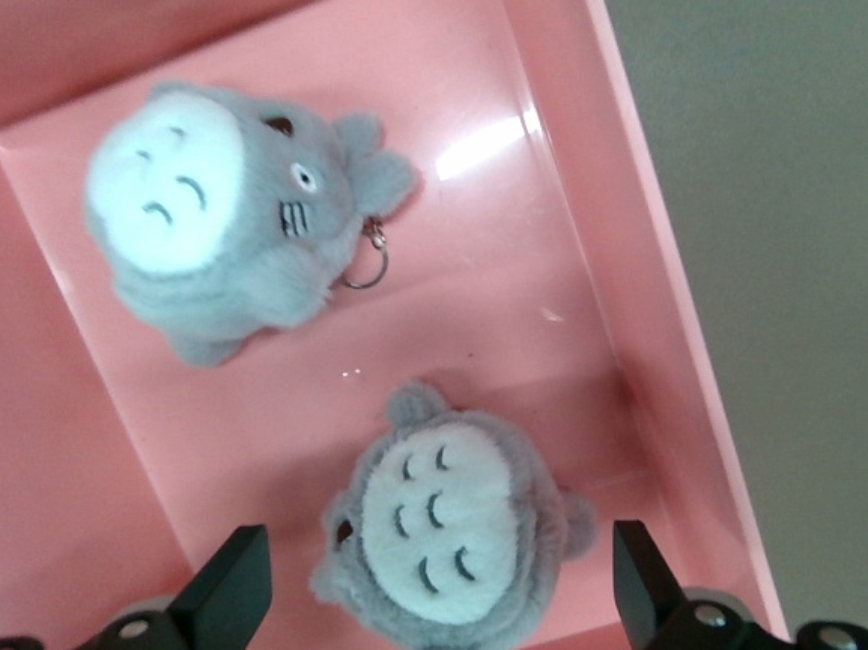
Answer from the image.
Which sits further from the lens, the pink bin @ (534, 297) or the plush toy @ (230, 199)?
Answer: Farther: the pink bin
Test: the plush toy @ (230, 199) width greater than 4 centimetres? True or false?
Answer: true
